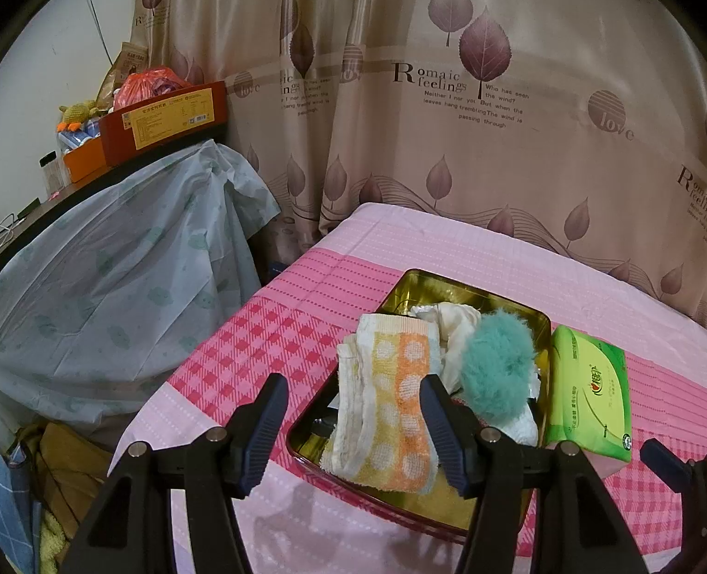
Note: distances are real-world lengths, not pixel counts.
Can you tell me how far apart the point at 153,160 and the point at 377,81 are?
0.52m

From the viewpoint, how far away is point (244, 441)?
69 mm

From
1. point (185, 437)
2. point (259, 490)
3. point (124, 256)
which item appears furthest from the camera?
point (124, 256)

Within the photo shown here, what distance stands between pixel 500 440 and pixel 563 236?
0.52 meters

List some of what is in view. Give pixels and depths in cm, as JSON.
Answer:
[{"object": "green tissue pack", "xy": [589, 390], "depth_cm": 16.3}, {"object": "pink checked bedcover", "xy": [265, 335], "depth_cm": 30.6}, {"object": "pale plastic sheet", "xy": [127, 270], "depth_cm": 50.3}, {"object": "leaf-print curtain", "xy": [450, 122], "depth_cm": 42.3}, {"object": "teal fluffy scrunchie", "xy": [497, 362], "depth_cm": 15.8}]

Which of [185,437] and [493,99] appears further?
[493,99]

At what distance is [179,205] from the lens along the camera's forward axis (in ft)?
1.90

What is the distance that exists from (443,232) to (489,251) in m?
0.09

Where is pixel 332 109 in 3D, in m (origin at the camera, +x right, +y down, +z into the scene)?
(-0.042, -0.360, 0.493)

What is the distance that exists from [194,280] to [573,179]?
0.84 meters

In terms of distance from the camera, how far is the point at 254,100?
0.57 meters

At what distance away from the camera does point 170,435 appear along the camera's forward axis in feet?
0.66

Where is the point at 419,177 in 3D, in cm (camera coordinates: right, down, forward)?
(13.0, -21.8, 52.1)

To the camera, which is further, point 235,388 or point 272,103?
point 272,103

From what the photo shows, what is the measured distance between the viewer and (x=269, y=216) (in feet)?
2.59

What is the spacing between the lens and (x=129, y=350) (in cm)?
51.5

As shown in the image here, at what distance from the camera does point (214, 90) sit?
548 millimetres

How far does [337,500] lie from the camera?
0.562 ft
